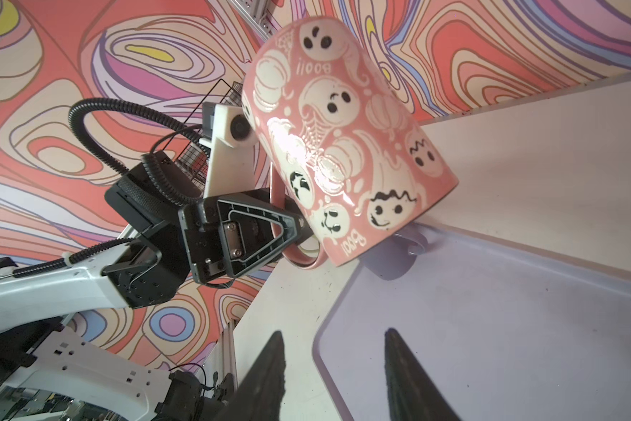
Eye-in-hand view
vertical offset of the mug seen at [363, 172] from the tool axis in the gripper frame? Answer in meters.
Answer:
Up: 0.049 meters
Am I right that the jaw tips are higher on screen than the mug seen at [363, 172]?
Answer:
No
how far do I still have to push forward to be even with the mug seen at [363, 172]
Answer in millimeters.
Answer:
47 millimeters
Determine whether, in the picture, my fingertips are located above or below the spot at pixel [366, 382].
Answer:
Above
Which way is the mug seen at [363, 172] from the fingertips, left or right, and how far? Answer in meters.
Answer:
Right: 0.018 meters
